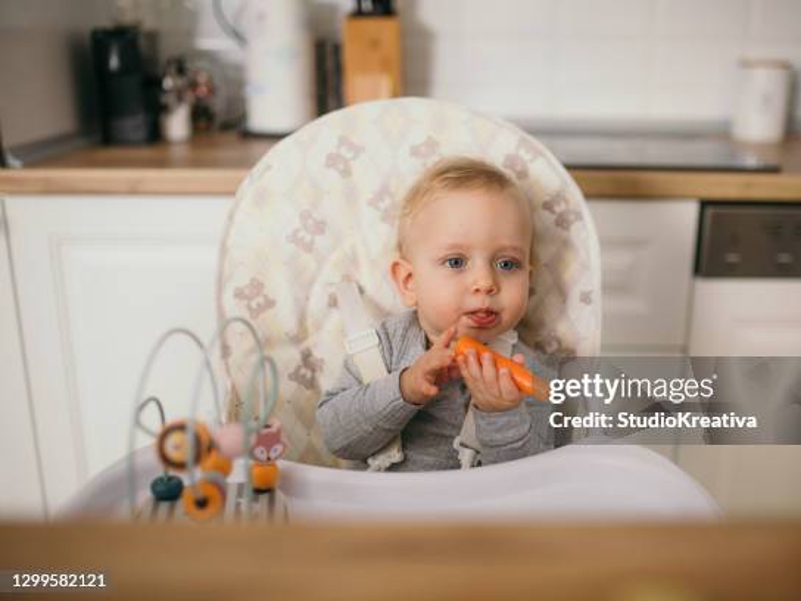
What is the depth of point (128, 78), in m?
1.562
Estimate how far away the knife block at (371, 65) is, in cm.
162.2
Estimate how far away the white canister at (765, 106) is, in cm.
172.3
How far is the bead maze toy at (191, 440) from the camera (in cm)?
59.6
